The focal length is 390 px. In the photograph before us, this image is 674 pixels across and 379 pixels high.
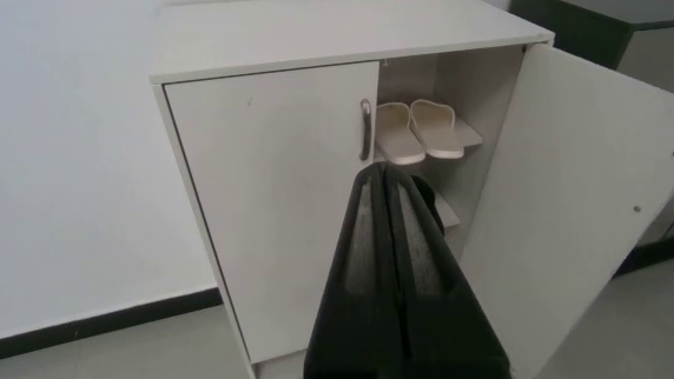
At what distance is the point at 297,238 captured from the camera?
0.601 meters

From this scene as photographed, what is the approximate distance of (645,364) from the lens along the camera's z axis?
1060 mm

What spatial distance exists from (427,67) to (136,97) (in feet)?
1.834

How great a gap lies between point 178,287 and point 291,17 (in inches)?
29.59

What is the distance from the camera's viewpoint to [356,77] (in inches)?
17.98

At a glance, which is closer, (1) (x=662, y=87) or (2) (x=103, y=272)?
(1) (x=662, y=87)

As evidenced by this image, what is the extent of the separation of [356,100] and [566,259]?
415mm

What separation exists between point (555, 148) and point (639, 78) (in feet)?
0.752

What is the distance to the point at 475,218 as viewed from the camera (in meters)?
0.772

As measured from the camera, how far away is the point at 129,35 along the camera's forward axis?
0.612 m

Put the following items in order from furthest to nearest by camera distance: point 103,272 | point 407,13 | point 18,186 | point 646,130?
point 103,272 > point 18,186 > point 407,13 > point 646,130

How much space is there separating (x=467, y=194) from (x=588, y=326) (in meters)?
0.693

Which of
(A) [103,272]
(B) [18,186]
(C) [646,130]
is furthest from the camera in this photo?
(A) [103,272]

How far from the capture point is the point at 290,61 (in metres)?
0.418

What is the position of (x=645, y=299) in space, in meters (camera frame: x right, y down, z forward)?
(0.984, 0.353, 1.184)

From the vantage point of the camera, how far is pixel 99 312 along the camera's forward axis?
965mm

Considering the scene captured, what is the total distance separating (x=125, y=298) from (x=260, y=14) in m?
0.781

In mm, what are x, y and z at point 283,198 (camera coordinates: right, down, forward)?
(-74, 12, 538)

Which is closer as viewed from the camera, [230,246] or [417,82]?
[230,246]

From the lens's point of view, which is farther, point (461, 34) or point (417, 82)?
point (417, 82)

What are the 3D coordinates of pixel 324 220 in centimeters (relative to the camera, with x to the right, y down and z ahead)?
(-1.9, 4.8, 59.6)

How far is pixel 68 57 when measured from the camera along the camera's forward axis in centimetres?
60.8

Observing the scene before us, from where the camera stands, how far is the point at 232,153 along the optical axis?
1.529 ft
